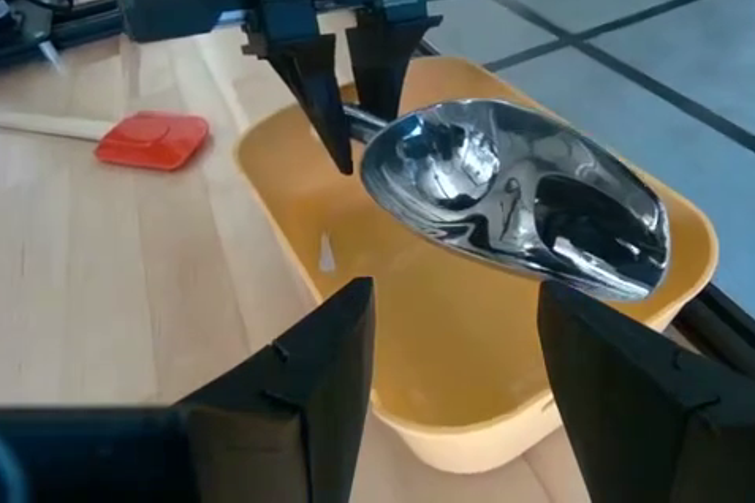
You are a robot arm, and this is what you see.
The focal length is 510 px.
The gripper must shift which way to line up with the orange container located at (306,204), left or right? Left.
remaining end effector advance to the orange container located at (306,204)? About 204 mm, forward only.
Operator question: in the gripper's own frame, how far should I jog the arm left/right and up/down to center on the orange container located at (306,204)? Move 77 mm left and 49 mm down.
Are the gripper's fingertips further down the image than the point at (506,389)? No.
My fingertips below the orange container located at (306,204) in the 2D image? Yes.
